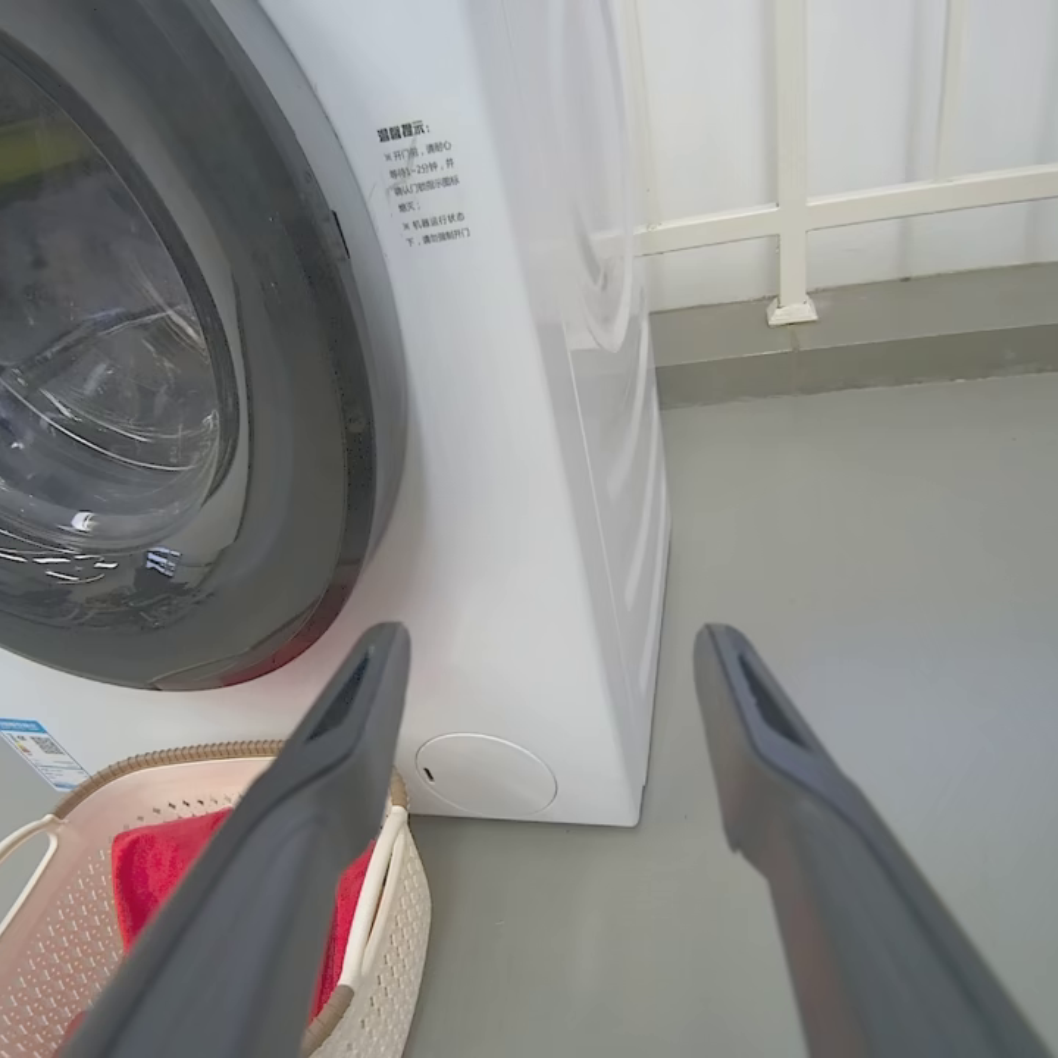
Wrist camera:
Operator: To get the basket at (16, 986) over to the white railing at (741, 225), would it have to move closer to the camera or farther from the camera?
Robot: farther
Operator: Which horizontal direction must the white railing at (741, 225) itself travel to be centred in the picture?
Robot: left
Operator: To bring the white railing at (741, 225) to the washing machine at (134, 288), should the robot move it toward the left or the right side of the image?
Robot: left
Operator: With respect to the picture, does the washing machine at (134, 288) head down or up to reach the basket at (16, 986)?
Robot: down
Operator: In this photo, with respect to the washing machine at (134, 288), does the sticker at (415, 149) appear left or right?
Robot: right
Operator: Is the sticker at (415, 149) narrow enough for the robot's fingers, which open to 20mm? Return a boolean.
Robot: False
